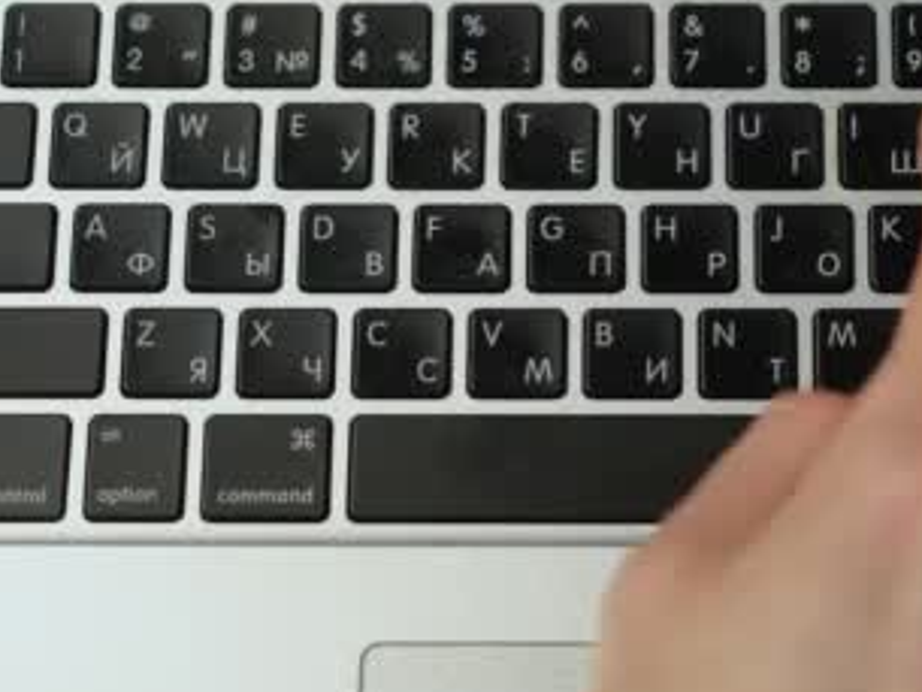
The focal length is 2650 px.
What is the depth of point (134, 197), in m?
0.440
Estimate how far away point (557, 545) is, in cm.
43.3
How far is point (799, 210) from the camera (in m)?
0.440
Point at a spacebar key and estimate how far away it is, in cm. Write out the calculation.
Position in the image: (530, 466)
Edge pixels: (349, 472), (736, 439)
Span in the image = sqrt((736 - 349)^2 + (472 - 439)^2) = 388 px
Actual span ≈ 6.3 cm
Distance from the camera = focal length * actual span / span in the image = 2650 * 6.3 / 388 = 43.0 cm
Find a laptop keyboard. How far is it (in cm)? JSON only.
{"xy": [615, 200], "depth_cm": 44.0}
